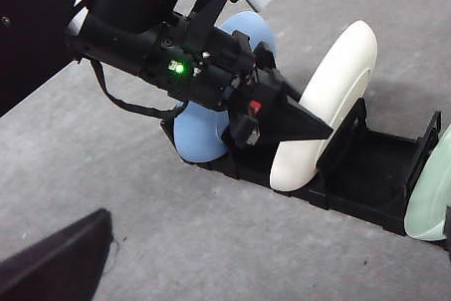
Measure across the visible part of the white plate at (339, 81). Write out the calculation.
Real span ≈ 18.0 cm
Opposite edges: (276, 189), (370, 29)
Span in pixels = √((370 − 276)² + (189 − 29)²) = 186 px
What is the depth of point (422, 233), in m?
0.375
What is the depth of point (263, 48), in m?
0.441
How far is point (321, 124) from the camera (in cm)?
37.5
